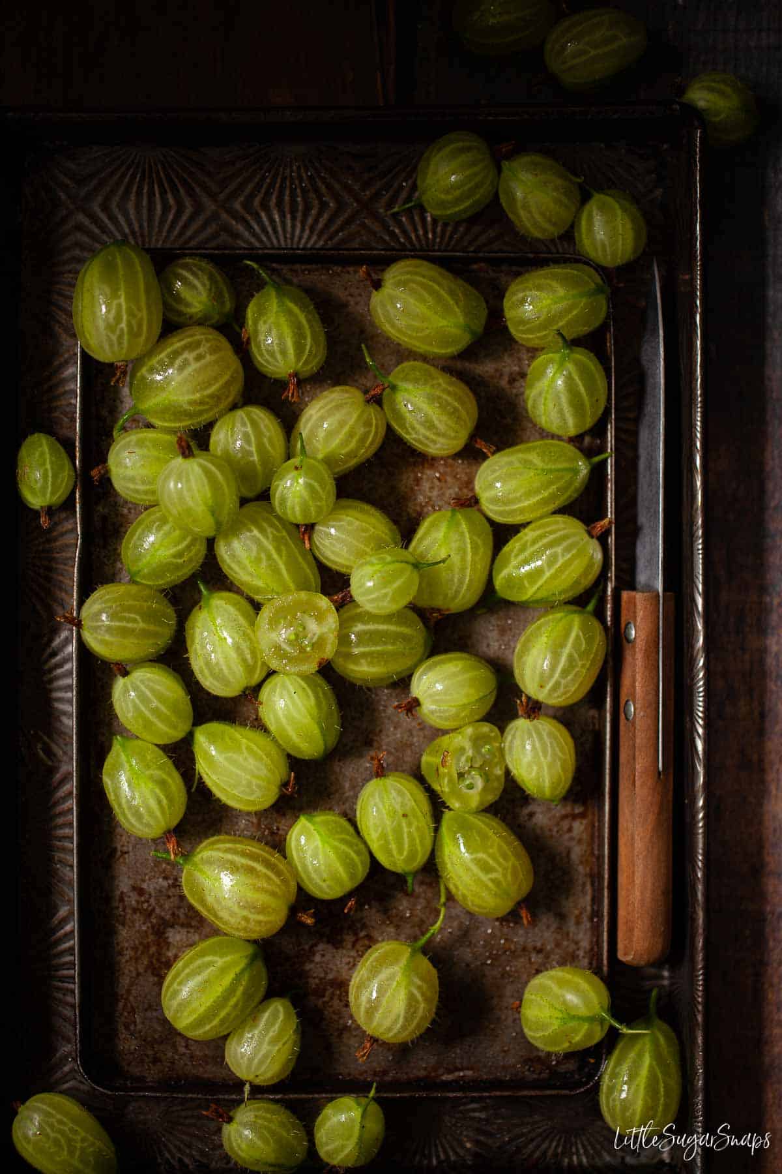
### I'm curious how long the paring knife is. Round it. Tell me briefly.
I'd put the paring knife at 7 inches.

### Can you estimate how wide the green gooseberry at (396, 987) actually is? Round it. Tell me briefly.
I'd put it at 1 inch.

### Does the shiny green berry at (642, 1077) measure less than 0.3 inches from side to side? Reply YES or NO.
NO

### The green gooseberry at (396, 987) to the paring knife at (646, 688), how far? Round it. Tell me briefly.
I get 4 inches.

